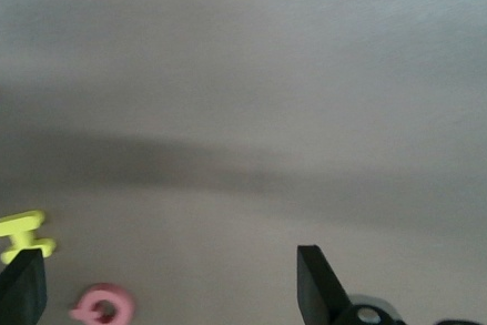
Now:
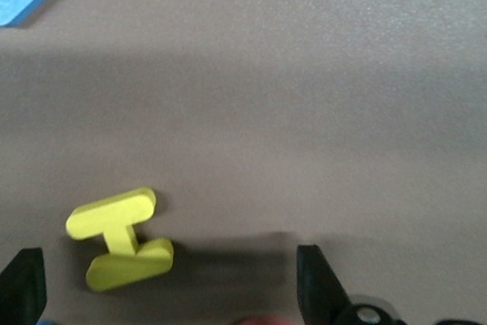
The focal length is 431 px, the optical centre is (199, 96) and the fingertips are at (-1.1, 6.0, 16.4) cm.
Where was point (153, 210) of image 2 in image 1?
[43, 222]
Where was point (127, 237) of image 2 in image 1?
[24, 237]
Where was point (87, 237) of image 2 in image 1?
[0, 236]
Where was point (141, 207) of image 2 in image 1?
[32, 222]
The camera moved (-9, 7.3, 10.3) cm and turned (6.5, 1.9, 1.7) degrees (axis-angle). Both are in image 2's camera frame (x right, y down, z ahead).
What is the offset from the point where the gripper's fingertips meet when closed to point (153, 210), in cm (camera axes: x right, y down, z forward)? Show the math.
In image 1: (43, 222)
Lens distortion: small
Corrected for the turn = (43, 222) rotated by (-6.5, -1.9, -1.7) degrees = (24, 284)
Parallax in x = 24 - 153 = -129 px
Pixels from centre = 24 - 199 = -175 px
Depth = (focal length * move right - pixels from centre * move ahead) / parallax = (431 * (-9) - (-175) * 10.3) / (-129) = (-3879 - (-1802.5)) / (-129) = -2076.5 / (-129) = 16.1 cm
Right of the camera = (x - centre x) * depth / focal length = (153 - 199) * 16.1 / 431 = -1.7 cm
Down from the camera = (y - centre y) * depth / focal length = (210 - 96) * 16.1 / 431 = 4.3 cm
From the fingertips = (right, down, depth) - fingertips = (-1.7, 4.3, 16.1) - (-1.1, 6.0, 16.4) = (-0.6, -1.7, -0.3) cm
Between the fingers? maybe
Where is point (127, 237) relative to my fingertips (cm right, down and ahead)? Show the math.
In image 1: (24, 237)
Lens distortion: small
Corrected for the turn = (24, 237) rotated by (-6.5, -1.9, -1.7) degrees = (4, 302)
Parallax in x = 4 - 127 = -123 px
Pixels from centre = 4 - 199 = -195 px
Depth = (focal length * move right - pixels from centre * move ahead) / parallax = (431 * (-9) - (-195) * 10.3) / (-123) = (-3879 - (-2008.5)) / (-123) = -1870.5 / (-123) = 15.2 cm
Right of the camera = (x - centre x) * depth / focal length = (127 - 199) * 15.2 / 431 = -2.5 cm
Down from the camera = (y - centre y) * depth / focal length = (237 - 96) * 15.2 / 431 = 5.0 cm
From the fingertips = (right, down, depth) - fingertips = (-2.5, 5.0, 15.2) - (-1.1, 6.0, 16.4) = (-1.4, -1.0, -1.2) cm
Between the fingers? maybe
